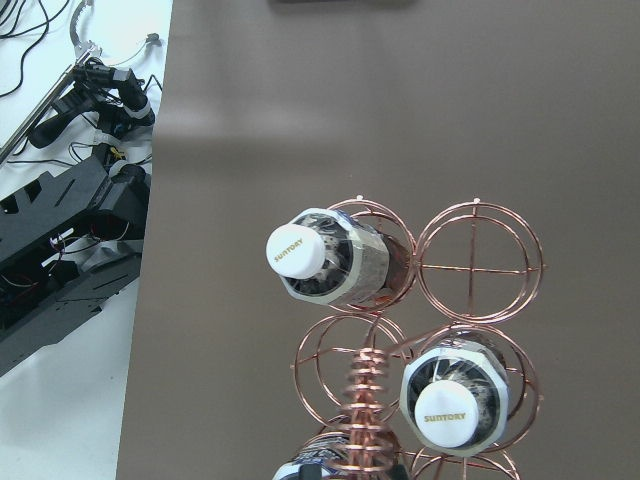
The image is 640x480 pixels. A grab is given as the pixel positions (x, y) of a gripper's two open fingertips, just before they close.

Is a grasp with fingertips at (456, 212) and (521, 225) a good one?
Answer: No

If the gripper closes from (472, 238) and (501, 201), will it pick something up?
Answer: Yes

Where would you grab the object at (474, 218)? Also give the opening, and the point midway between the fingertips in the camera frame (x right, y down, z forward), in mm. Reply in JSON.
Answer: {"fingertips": [[460, 234], [517, 202]], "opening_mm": 79, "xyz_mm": [210, -30, 580]}

